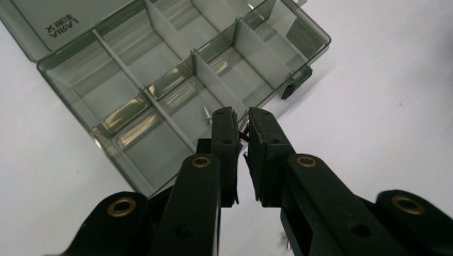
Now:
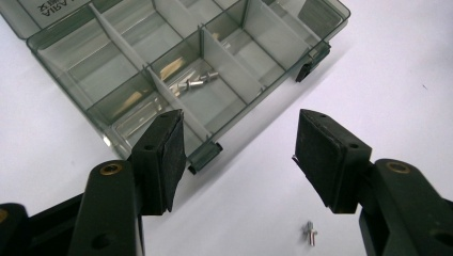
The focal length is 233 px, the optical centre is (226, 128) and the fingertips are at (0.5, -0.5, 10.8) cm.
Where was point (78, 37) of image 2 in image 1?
[82, 56]
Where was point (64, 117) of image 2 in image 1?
[69, 131]
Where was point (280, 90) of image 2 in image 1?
[267, 107]
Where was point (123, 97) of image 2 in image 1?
[123, 113]
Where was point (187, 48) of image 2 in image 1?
[181, 69]
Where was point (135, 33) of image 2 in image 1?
[134, 50]
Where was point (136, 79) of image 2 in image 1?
[135, 98]
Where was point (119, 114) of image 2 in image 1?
[119, 128]
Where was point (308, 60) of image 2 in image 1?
[291, 82]
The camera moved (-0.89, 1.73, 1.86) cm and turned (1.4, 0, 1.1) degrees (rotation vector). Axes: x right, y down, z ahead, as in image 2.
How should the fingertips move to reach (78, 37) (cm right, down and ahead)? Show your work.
Same point in image 1: (82, 56)
Lens distortion: small
Corrected for the turn = (82, 56) rotated by (-1.4, 0, -1.1) degrees = (82, 65)
Shift in y = 65 - 37 = 28 px
Pixels from centre = 65 - 128 = -63 px
Depth = (focal length * move down - pixels from centre * move ahead) / shift = (233 * 1.73 - (-63) * 1.86) / 28 = (403.09 - (-117.18)) / 28 = 520.27 / 28 = 18.6 cm
Right of the camera ~ -12.0 cm
Down from the camera ~ -7.3 cm
From the fingertips = (right, down, depth) - fingertips = (-12.0, -7.3, 18.6) - (0.5, -0.5, 10.8) = (-12.5, -6.8, 7.8) cm
Would the fingertips close on that exact spot? no
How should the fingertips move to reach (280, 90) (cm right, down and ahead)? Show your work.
Same point in image 1: (267, 107)
Lens distortion: small
Corrected for the turn = (267, 107) rotated by (-1.4, 0, -1.1) degrees = (267, 112)
Shift in y = 112 - 90 = 22 px
Pixels from centre = 112 - 128 = -16 px
Depth = (focal length * move down - pixels from centre * move ahead) / shift = (233 * 1.73 - (-16) * 1.86) / 22 = (403.09 - (-29.76)) / 22 = 432.85 / 22 = 19.7 cm
Right of the camera = (x - centre x) * depth / focal length = (280 - 226) * 19.7 / 233 = 4.6 cm
Down from the camera = (y - centre y) * depth / focal length = (90 - 128) * 19.7 / 233 = -3.2 cm
From the fingertips = (right, down, depth) - fingertips = (4.6, -3.2, 19.7) - (0.5, -0.5, 10.8) = (4.1, -2.7, 8.9) cm
Would the fingertips close on that exact spot? no
